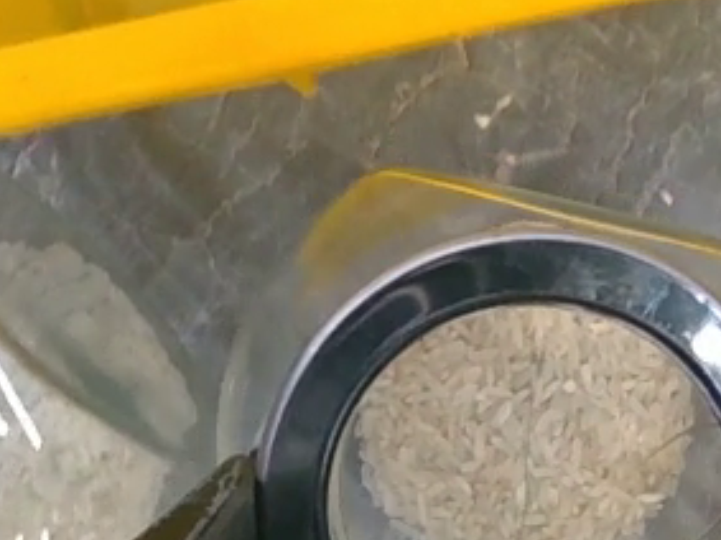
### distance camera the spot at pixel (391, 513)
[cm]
13.6 centimetres or so.

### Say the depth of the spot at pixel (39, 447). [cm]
That's 17.0 centimetres.

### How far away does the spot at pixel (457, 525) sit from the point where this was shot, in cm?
The spot at pixel (457, 525) sits about 13.5 centimetres away.

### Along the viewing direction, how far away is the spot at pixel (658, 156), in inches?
It's roughly 9.2 inches from the lens.

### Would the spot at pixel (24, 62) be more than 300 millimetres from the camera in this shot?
No.

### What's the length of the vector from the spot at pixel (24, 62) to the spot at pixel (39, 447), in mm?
Somewhere around 61 millimetres.

